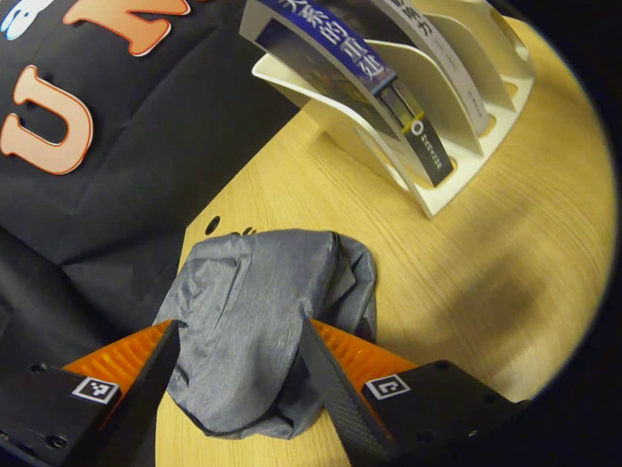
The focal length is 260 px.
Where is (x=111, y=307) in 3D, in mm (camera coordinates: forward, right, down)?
(689, -702, 333)

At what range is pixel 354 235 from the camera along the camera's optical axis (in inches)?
11.09

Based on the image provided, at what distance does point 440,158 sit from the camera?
21.2 centimetres

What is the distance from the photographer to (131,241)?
672 mm

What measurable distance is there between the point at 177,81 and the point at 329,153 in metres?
0.393

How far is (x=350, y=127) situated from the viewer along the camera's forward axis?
180mm

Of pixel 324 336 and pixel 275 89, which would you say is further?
pixel 275 89

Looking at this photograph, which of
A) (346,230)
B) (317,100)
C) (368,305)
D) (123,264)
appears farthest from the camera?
(123,264)

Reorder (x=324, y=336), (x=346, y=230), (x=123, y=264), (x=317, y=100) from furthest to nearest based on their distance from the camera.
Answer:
(x=123, y=264) → (x=346, y=230) → (x=317, y=100) → (x=324, y=336)

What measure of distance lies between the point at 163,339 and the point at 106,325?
89.1cm

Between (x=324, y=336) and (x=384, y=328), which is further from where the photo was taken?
(x=384, y=328)

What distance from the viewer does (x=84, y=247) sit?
23.83 inches

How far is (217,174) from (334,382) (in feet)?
2.123

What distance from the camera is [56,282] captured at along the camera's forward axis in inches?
21.23

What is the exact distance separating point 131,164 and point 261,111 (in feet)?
1.227

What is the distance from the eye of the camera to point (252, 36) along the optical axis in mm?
194

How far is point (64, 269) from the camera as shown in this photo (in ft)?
1.980

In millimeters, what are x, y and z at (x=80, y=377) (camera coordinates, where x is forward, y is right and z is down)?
(47, -73, 62)

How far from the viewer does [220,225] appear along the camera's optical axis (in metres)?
0.532

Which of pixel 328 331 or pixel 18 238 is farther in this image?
pixel 18 238

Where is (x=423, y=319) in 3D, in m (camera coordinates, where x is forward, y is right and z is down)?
(0.184, 0.097, 0.077)

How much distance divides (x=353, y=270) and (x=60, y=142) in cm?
73.7

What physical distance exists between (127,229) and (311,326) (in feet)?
2.458
